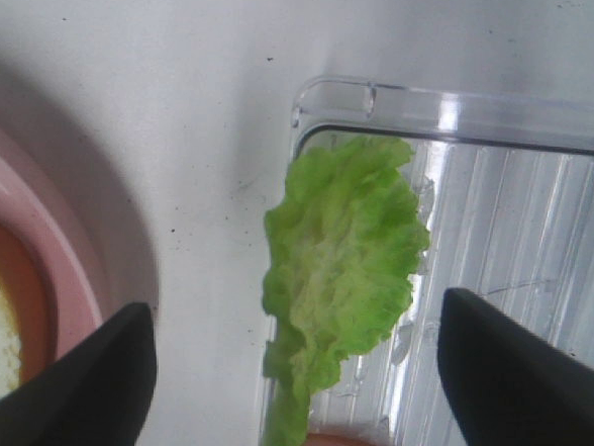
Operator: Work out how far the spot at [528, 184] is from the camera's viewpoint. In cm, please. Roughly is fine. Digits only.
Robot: 20
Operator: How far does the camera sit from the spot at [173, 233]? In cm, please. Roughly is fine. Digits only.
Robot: 20
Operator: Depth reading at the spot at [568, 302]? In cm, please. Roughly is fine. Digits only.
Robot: 22
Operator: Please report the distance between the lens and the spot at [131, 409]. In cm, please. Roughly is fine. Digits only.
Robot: 10
